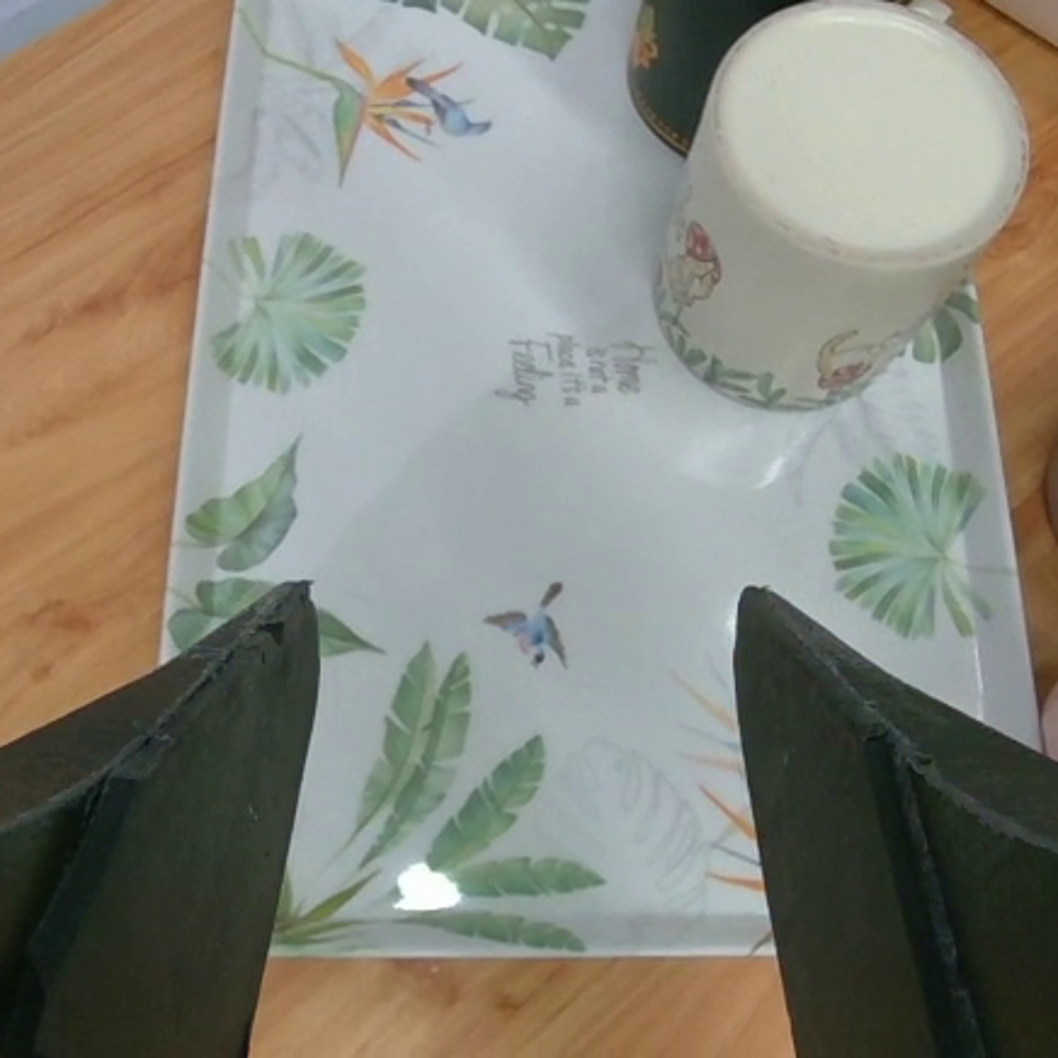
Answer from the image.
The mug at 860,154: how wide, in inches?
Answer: Approximately 3.7 inches
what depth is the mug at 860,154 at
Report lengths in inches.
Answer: Approximately 12.7 inches
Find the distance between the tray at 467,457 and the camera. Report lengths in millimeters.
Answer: Approximately 405 millimeters
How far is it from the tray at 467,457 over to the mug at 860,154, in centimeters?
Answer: Approximately 17.6 centimeters
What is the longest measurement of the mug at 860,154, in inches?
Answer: Approximately 5.6 inches
